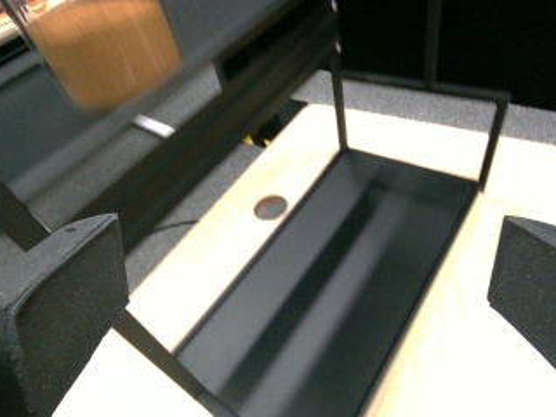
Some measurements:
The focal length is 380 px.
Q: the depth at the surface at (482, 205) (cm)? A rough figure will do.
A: Its depth is about 50 centimeters.
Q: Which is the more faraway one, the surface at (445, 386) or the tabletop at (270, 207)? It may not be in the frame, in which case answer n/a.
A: The tabletop at (270, 207) lies farther out.
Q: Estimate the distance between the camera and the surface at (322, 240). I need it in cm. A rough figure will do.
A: Somewhere near 51 centimeters.
